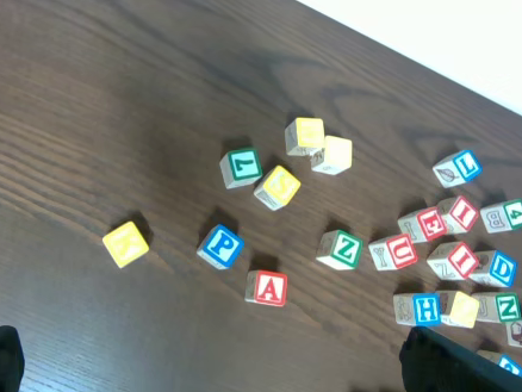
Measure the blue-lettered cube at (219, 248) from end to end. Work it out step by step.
Physical size ≈ 3.5 cm
Edges: (209, 263), (232, 232)
Size in pixels = √((232 - 209)² + (263 - 232)²) = 39 px
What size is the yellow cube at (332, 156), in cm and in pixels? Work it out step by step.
Physical size ≈ 3.6 cm
Edges: (329, 173), (336, 137)
Size in pixels = √((336 - 329)² + (173 - 137)²) = 37 px
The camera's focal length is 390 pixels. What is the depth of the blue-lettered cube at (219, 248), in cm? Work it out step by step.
Depth = focal length · physical size / size in pixels = 390 · 3.5 / 39 = 35.0 cm
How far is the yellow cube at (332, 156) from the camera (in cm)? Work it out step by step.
Depth = focal length · physical size / size in pixels = 390 · 3.6 / 37 = 37.9 cm
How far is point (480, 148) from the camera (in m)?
0.48
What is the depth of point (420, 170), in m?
0.45
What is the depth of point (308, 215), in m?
0.41
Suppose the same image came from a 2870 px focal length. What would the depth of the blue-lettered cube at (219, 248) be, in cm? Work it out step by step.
Depth = focal length · physical size / size in pixels = 2870 · 3.5 / 39 = 257.6 cm
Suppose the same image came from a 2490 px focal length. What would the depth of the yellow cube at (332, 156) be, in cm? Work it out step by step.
Depth = focal length · physical size / size in pixels = 2490 · 3.6 / 37 = 242.3 cm
